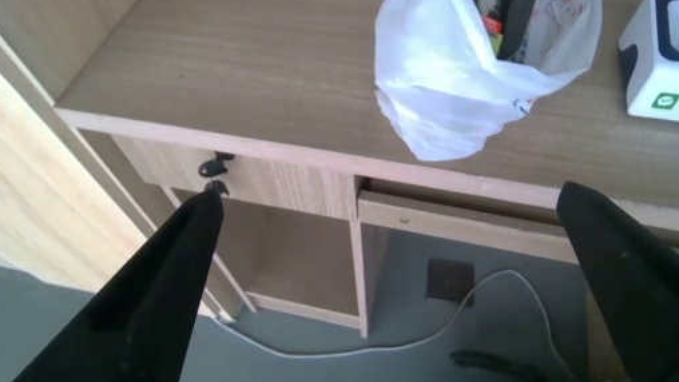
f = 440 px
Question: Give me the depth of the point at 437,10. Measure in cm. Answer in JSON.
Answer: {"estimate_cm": 32}

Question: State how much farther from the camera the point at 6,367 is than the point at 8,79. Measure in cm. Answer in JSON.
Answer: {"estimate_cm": 61}

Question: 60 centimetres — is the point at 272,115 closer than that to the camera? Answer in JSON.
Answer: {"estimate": true}

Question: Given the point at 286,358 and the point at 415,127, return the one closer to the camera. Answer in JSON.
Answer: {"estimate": "point at 415,127"}

